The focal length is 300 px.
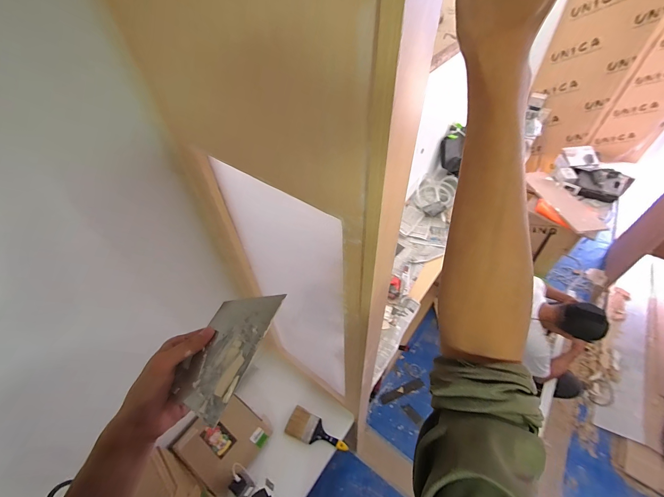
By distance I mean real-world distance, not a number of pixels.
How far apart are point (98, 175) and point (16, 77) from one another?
237 millimetres

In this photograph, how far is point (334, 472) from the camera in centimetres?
182.4

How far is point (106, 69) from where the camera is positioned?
0.592m

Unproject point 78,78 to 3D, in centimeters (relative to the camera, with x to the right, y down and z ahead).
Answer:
(-45.6, -30.6, 55.0)

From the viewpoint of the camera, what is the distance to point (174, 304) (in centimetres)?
93.9

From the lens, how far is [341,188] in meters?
0.418

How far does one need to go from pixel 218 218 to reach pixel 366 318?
466mm

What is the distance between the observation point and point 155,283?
0.886 meters

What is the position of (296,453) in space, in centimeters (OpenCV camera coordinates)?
(-14.2, 81.2, 120.9)

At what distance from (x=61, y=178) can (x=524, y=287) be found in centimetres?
77.6

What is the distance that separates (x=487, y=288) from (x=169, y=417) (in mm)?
350

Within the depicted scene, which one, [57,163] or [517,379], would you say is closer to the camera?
[517,379]

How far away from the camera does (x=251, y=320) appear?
1.151ft

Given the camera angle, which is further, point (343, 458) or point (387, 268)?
point (343, 458)

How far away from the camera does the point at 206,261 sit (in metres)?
1.010

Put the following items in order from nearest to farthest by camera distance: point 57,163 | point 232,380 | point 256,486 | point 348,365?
point 232,380 → point 57,163 → point 348,365 → point 256,486

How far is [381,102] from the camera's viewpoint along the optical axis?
0.916 ft

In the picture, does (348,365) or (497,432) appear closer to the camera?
(497,432)

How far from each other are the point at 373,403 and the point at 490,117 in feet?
4.403

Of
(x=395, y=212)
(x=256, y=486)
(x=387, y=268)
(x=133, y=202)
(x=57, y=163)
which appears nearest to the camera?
(x=395, y=212)

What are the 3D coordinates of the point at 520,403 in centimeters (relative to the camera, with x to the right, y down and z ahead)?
(14.4, 11.9, 23.3)

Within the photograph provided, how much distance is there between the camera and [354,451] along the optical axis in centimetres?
186.8

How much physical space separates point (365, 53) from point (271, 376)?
1.361 meters
